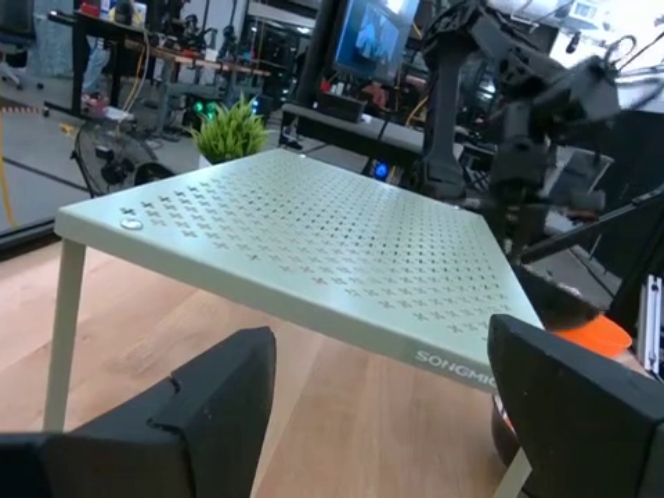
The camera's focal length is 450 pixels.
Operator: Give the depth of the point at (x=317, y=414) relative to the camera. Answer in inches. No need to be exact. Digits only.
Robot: 14
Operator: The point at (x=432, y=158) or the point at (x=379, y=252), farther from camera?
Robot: point at (x=432, y=158)
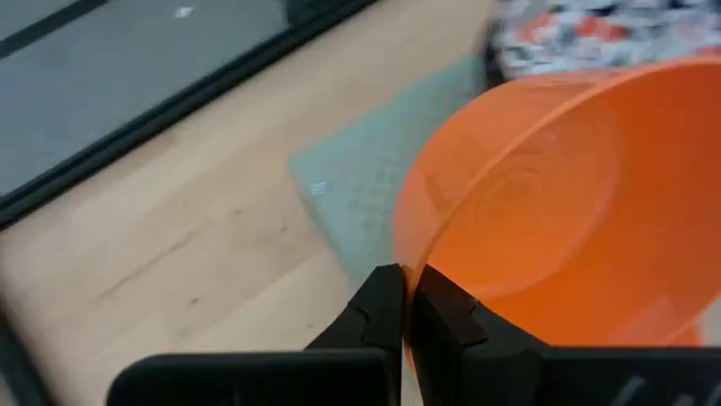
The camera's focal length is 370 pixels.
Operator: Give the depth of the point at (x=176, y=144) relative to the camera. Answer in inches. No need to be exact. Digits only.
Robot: 16
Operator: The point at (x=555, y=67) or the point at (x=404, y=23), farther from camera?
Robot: point at (x=404, y=23)
